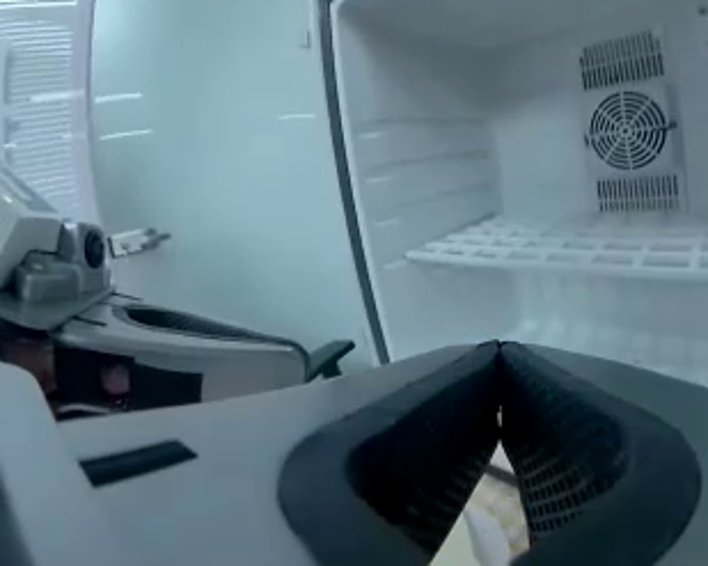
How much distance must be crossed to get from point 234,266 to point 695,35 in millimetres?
1476

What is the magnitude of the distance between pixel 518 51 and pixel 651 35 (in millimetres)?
158

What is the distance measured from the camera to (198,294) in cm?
137.7

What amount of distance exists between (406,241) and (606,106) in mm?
245

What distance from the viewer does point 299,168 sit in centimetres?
146.4

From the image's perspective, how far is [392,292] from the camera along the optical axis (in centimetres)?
33.5

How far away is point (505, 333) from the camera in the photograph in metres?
0.432

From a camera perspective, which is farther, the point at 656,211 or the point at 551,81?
the point at 551,81

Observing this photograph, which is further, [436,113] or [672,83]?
[436,113]

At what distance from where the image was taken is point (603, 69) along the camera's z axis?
0.233m

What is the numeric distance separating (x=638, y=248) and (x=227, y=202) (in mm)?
1386

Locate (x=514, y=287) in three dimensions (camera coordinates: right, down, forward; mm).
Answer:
(204, 14, 429)

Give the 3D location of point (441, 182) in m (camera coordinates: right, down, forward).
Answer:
(0.086, -0.103, 0.345)

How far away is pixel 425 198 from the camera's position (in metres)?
0.337

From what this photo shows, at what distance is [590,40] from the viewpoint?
0.757 feet

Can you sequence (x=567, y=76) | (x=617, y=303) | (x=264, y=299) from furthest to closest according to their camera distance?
(x=264, y=299) > (x=617, y=303) > (x=567, y=76)

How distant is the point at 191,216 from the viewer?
1.316 m

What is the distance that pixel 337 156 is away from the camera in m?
0.310

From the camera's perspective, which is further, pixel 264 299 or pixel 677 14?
pixel 264 299

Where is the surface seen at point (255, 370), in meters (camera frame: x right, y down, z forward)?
(-0.044, 0.039, 0.168)

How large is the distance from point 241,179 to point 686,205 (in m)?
1.408

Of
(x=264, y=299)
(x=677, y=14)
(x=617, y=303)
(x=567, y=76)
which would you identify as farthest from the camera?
(x=264, y=299)

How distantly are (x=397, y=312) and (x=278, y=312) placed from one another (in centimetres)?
123.7
